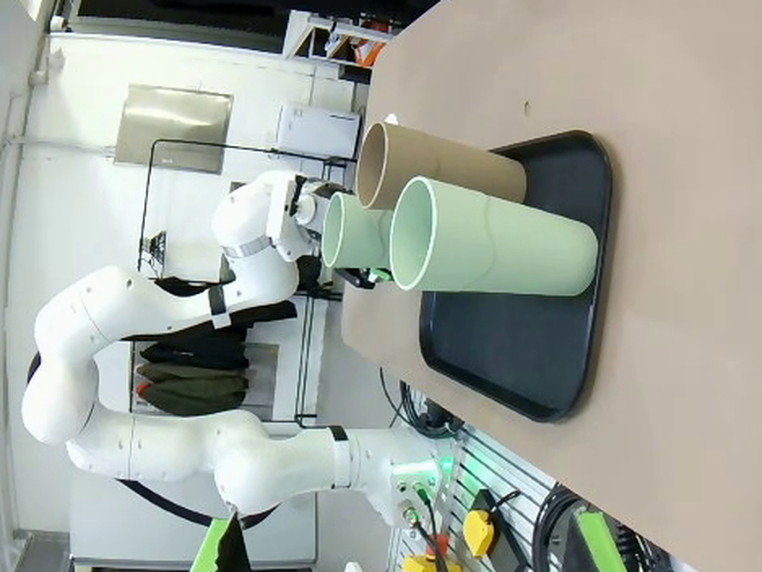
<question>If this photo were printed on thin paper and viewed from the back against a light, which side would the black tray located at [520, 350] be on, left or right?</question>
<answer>Left.</answer>
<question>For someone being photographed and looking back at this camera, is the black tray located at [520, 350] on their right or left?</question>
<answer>Left.</answer>
